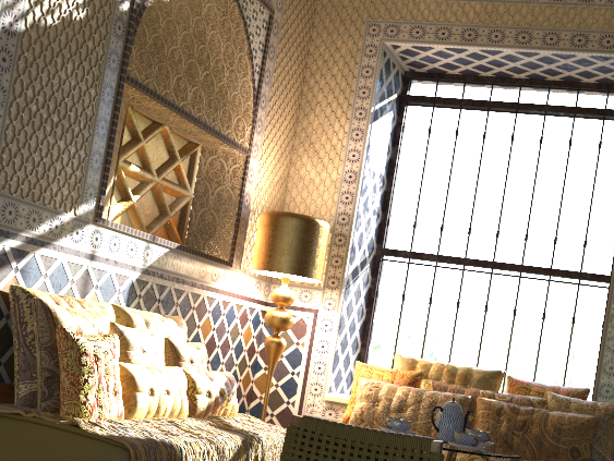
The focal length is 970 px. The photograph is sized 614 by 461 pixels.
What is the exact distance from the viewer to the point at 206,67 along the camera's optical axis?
902cm

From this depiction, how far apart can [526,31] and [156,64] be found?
4184 millimetres

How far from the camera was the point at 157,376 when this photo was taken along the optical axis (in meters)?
7.23

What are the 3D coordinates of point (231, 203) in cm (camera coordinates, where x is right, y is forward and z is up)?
(-75, 984, 27)

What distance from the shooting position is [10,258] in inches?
265

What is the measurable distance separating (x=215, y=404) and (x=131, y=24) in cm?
311

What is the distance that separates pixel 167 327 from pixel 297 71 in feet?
12.7

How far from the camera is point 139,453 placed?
19.5ft

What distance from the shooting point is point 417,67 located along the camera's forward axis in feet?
37.8

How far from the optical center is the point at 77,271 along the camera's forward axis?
747 cm

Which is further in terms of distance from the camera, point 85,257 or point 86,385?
point 85,257

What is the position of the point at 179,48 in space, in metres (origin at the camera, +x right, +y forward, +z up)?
(-1.08, 8.53, 1.54)

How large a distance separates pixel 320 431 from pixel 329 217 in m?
7.15

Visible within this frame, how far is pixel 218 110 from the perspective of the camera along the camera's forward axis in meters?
9.29

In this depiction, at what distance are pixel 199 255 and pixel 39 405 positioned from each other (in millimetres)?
3020

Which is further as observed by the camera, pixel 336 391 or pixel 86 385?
pixel 336 391

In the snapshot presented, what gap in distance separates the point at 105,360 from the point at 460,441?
2464 millimetres

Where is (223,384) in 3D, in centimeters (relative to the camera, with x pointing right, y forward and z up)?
(-72, 822, -131)

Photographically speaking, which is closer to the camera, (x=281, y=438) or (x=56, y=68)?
(x=56, y=68)

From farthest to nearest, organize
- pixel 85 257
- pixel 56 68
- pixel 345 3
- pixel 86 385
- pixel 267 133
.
pixel 345 3 > pixel 267 133 > pixel 85 257 > pixel 56 68 > pixel 86 385

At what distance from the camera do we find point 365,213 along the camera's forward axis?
432 inches

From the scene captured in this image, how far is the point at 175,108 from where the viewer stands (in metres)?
8.53

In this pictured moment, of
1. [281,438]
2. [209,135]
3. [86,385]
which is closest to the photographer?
[86,385]
